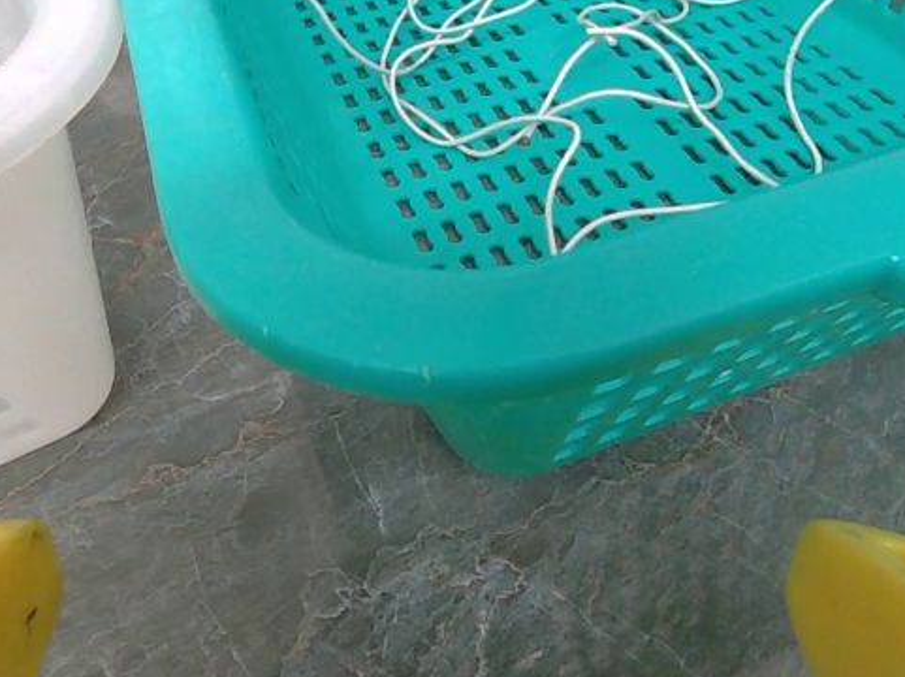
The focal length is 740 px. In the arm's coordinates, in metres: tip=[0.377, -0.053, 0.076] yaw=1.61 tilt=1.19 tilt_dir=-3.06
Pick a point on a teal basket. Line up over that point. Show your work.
Teal basket: at (465, 290)
Spot straight below the gripper: (424, 556)
Gap right in the image ≈ 0.008 m
Gap up in the image ≈ 0.008 m
Image right, in the arm's axes = (cos(yaw), sin(yaw)) = (cos(1.61), sin(1.61)) = (-0.039, 0.999)
Image up, in the arm's axes = (-sin(yaw), cos(yaw)) = (-0.999, -0.039)
Move = gap right × image right + gap up × image up = 0.008 × (-0.039, 0.999) + 0.008 × (-0.999, -0.039) = (-0.008, 0.008) m
Goal = tip + move = (0.377, -0.053) + (-0.008, 0.008) = (0.369, -0.045) m
Distance to move = √((-0.008)² + 0.008²) = 0.011 m
Lined up before the move (within 0.02 m)? 0.011 < 0.02, so yes
